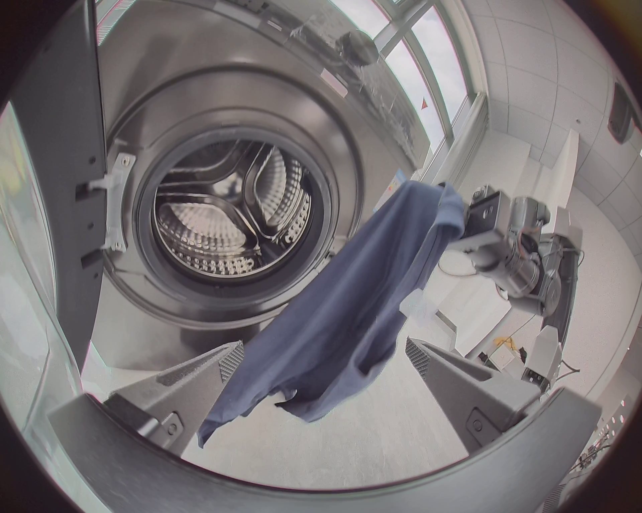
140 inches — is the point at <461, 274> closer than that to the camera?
Yep.
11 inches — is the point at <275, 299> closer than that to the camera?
Nope.
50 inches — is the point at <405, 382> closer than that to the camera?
Yep.
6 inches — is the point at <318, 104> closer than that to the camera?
Nope.
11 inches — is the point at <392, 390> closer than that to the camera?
Nope.
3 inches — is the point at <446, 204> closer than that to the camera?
Nope.
